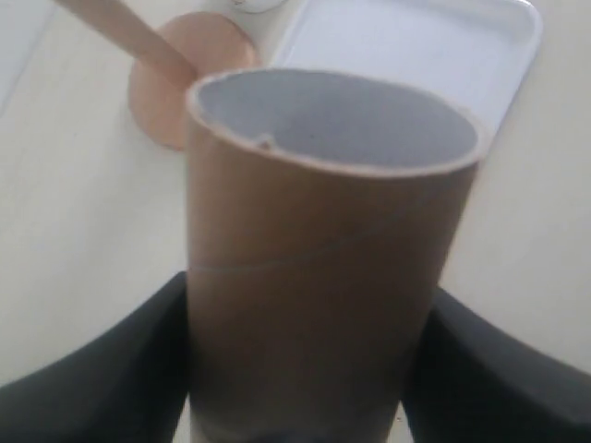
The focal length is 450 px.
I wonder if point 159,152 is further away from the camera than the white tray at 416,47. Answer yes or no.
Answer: yes
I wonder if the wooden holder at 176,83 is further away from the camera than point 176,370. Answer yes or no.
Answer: yes
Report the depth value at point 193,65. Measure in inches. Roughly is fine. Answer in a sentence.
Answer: Point 193,65 is at a depth of 16in.
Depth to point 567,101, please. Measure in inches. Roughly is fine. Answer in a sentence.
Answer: Measured from the camera, point 567,101 is 13in away.
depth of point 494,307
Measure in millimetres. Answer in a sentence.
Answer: Relative to the camera, point 494,307 sits at a depth of 324mm.
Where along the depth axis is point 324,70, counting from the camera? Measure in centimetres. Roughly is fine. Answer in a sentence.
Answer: In camera coordinates, point 324,70 has a depth of 39cm.
